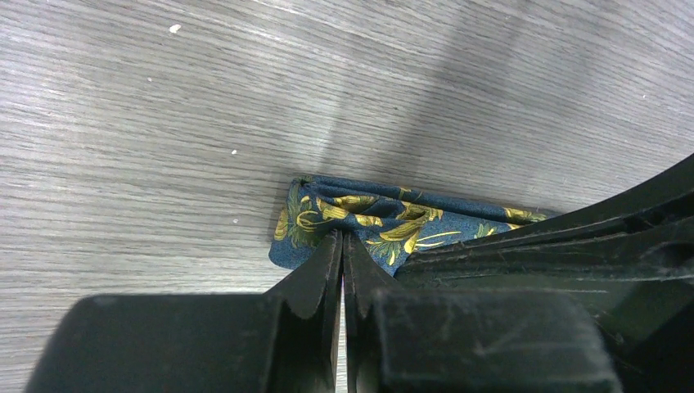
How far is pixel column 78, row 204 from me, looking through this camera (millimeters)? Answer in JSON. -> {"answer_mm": 126}
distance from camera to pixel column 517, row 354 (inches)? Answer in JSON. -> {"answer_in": 1.2}
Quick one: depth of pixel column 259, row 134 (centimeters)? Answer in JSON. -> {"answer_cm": 13.7}
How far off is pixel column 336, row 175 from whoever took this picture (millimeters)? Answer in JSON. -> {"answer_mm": 155}
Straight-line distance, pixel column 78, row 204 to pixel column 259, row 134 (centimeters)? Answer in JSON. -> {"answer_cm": 6.9}
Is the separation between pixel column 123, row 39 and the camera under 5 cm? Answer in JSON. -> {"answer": false}
